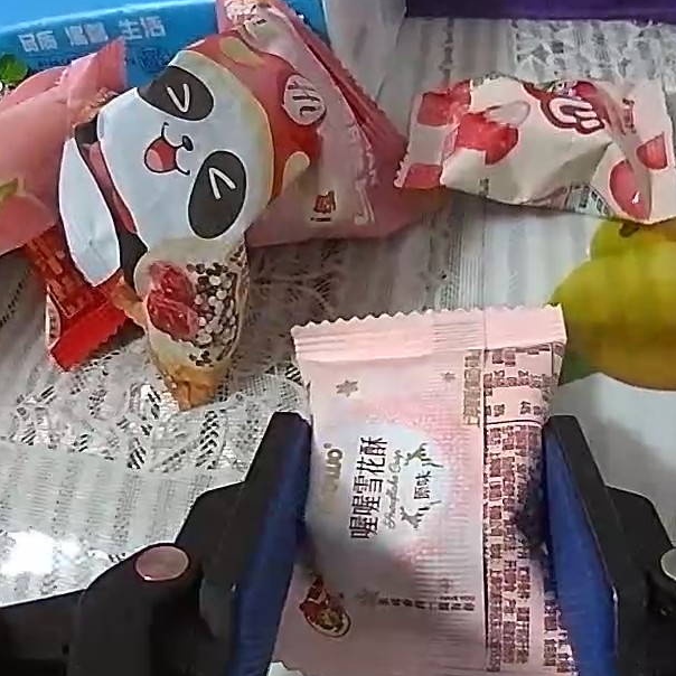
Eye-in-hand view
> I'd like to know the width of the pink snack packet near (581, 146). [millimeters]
30 millimeters
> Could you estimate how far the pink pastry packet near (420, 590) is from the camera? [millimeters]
101 millimeters
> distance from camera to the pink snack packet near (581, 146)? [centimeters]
15.7 centimeters
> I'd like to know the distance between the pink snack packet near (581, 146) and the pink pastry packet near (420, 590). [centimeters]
10.4 centimeters
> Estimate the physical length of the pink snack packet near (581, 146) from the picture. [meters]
0.068 meters
